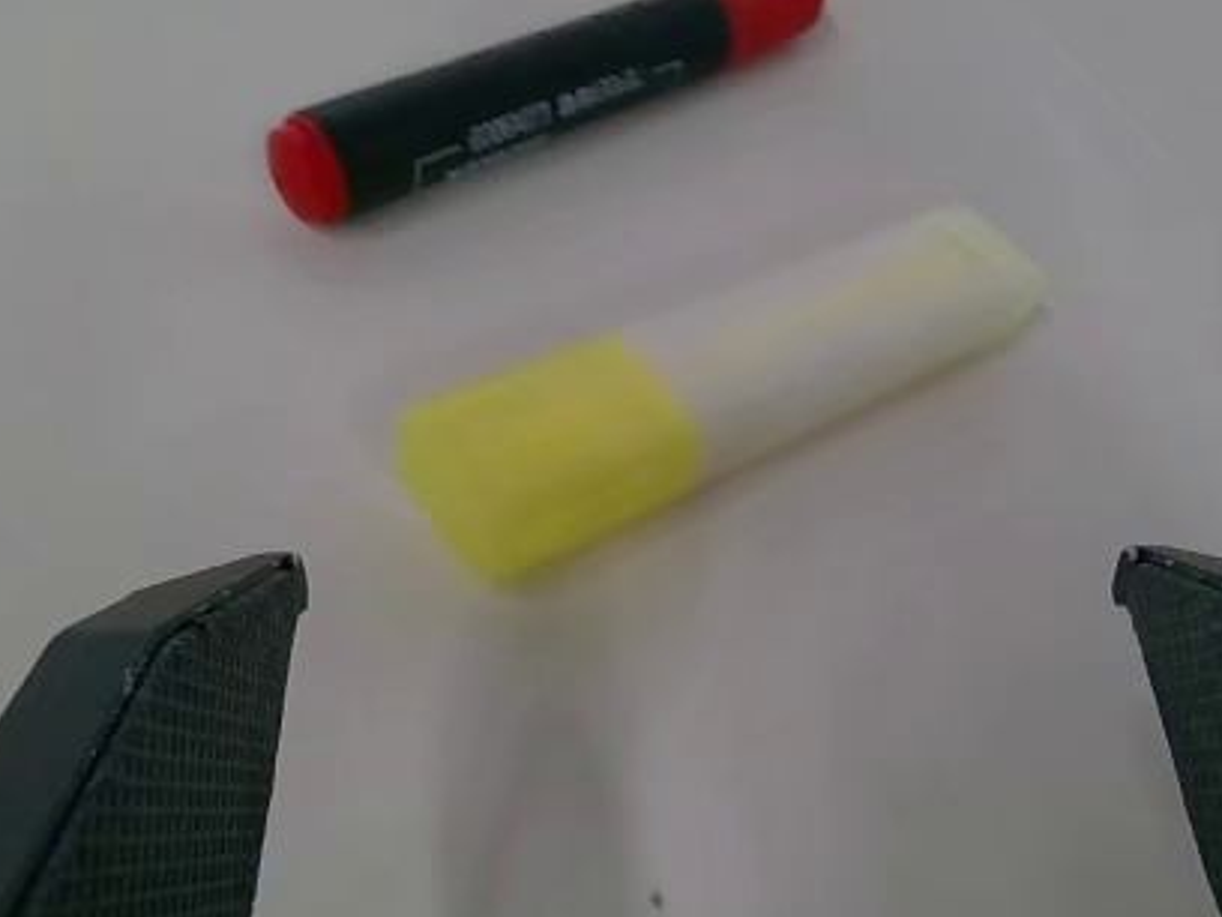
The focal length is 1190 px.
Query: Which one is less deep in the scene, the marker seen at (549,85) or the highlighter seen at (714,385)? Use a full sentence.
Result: Of the marker seen at (549,85) and the highlighter seen at (714,385), the shallower in depth is the highlighter.
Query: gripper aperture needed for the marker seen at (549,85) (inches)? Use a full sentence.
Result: To fit around the marker seen at (549,85), the fingers should spread 0.7 in.
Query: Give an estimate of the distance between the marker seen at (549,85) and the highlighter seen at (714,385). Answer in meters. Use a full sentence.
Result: The distance separating the marker seen at (549,85) and the highlighter seen at (714,385) is roughly 0.072 m.
